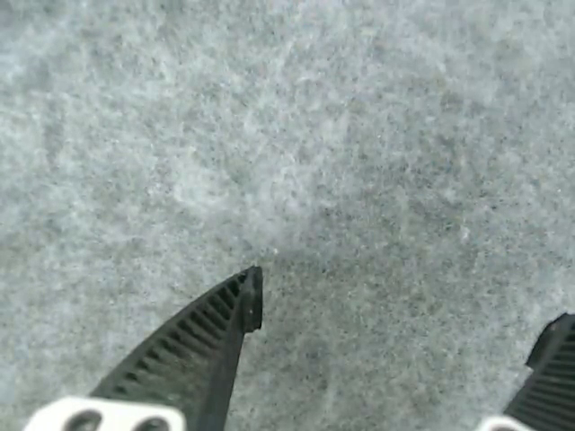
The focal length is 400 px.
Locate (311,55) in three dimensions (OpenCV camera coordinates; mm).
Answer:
(5, -57, 145)

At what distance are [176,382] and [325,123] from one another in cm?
9.7

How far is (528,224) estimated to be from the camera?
0.154 m

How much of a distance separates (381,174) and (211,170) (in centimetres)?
6.0

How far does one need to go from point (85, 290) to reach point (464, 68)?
15.5cm

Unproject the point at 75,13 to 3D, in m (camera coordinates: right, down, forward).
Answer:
(-0.072, -0.066, 0.132)

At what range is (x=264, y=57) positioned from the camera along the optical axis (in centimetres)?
14.2

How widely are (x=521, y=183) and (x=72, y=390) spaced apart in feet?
0.559

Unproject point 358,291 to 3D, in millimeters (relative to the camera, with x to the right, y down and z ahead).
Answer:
(22, 26, 141)

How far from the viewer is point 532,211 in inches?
6.11

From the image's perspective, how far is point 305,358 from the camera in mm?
136

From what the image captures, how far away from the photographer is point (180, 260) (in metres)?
0.131

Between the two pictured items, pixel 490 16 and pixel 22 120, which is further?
pixel 490 16

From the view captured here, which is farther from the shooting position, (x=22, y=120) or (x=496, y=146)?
(x=496, y=146)

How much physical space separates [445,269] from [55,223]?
13.1 centimetres

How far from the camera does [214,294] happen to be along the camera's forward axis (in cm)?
11.4

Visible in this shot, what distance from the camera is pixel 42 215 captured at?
12.5 cm

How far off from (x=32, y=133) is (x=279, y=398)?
0.115m

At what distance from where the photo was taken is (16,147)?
0.412 ft

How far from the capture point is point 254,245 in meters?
0.136

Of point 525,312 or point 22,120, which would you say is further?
point 525,312
